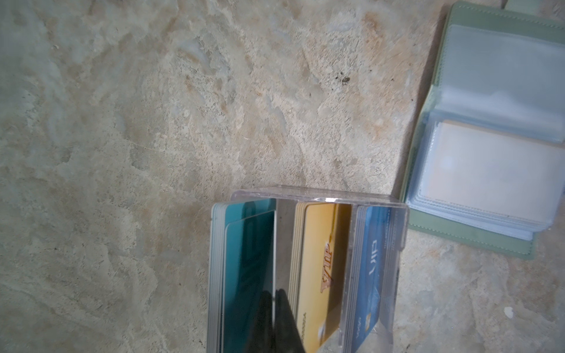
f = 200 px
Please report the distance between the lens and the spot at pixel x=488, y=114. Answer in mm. 143
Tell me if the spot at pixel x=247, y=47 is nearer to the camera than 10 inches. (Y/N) Y
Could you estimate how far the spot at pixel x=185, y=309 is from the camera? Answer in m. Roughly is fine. 0.17
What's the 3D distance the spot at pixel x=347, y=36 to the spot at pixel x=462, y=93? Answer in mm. 93
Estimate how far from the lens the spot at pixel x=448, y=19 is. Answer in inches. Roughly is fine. 6
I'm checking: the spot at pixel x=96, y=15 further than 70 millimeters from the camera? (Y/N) Y
